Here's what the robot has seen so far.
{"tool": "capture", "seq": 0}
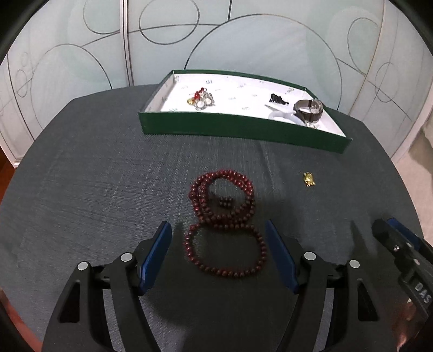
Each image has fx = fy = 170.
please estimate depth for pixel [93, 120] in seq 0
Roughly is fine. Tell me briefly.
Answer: It's 24 centimetres away.
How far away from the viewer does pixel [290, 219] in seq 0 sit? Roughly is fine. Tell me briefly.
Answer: Roughly 16 centimetres from the viewpoint.
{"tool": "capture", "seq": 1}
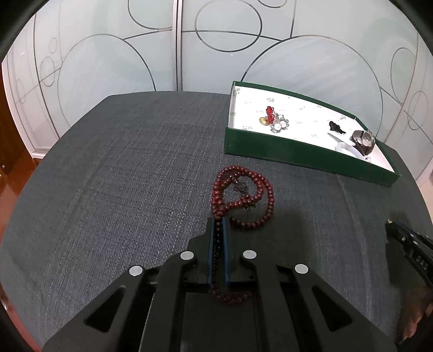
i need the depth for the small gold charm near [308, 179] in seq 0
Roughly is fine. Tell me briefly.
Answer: Looks like 19 centimetres.
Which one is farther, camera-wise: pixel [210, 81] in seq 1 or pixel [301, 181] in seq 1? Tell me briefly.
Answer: My answer is pixel [210, 81] in seq 1.
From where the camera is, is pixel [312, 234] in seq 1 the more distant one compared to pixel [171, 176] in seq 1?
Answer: No
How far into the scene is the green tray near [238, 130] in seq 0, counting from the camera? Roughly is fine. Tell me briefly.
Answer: That's 21 centimetres.
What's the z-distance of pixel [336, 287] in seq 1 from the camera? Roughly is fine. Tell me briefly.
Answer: Roughly 10 centimetres from the viewpoint.
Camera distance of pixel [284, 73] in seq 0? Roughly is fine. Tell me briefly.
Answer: Somewhere near 36 centimetres.
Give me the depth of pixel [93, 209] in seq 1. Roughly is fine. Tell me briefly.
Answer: Roughly 14 centimetres from the viewpoint.
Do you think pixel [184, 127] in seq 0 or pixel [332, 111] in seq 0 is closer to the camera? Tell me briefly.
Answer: Pixel [184, 127] in seq 0.
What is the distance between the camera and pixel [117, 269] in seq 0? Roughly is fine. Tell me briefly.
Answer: Somewhere near 6 centimetres.
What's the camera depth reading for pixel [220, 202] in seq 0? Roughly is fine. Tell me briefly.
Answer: Roughly 16 centimetres.
